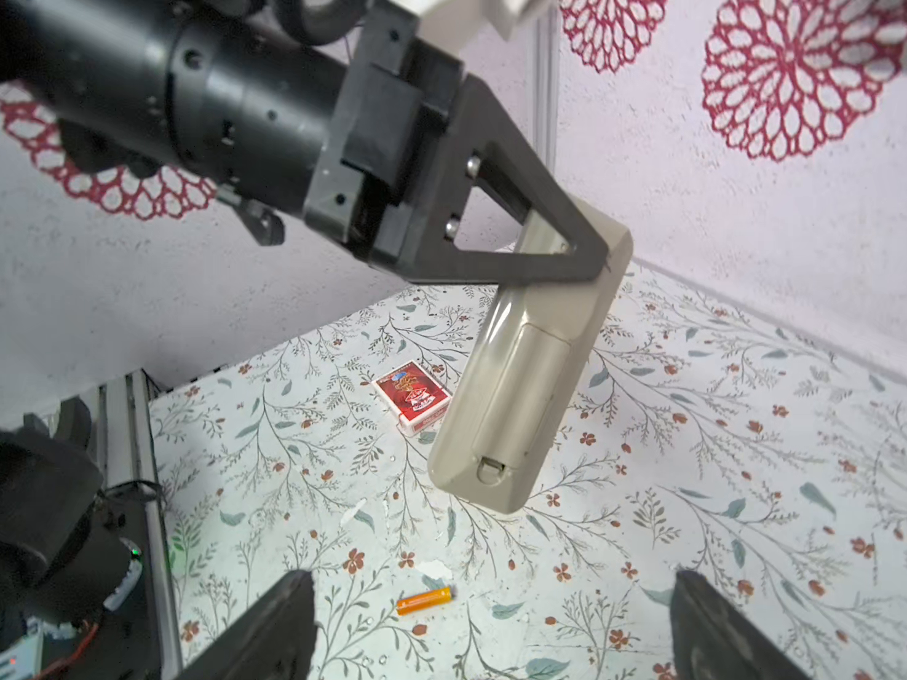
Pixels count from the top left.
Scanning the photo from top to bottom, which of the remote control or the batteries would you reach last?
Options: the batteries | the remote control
the batteries

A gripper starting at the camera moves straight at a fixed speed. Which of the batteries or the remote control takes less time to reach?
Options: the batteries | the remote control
the remote control

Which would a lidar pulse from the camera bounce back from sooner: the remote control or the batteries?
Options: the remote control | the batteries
the remote control

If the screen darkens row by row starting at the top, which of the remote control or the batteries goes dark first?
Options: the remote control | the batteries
the remote control

